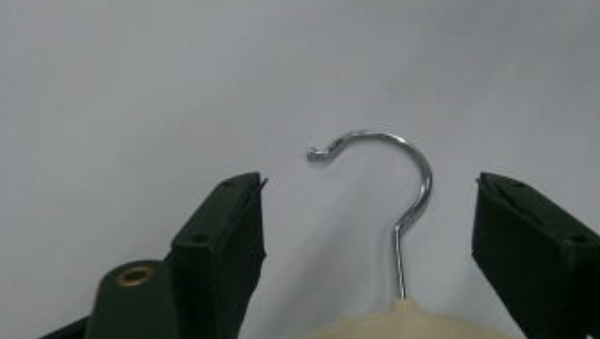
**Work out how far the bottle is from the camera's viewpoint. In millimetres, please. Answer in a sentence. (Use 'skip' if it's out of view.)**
skip

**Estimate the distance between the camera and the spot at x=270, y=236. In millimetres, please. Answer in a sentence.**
Relative to the camera, the spot at x=270, y=236 sits at a depth of 155 mm.

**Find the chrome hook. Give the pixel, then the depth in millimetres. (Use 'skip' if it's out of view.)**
x=427, y=184, 164 mm

